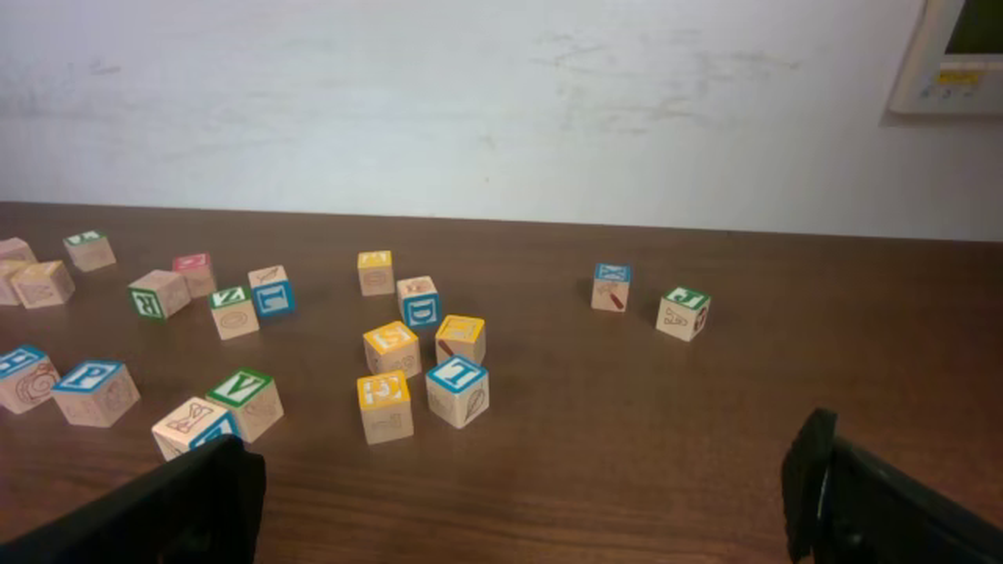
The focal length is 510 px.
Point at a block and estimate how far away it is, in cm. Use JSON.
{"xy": [96, 394], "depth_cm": 32.4}
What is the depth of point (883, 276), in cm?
51.3
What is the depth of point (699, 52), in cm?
52.0
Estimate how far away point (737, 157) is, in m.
0.569
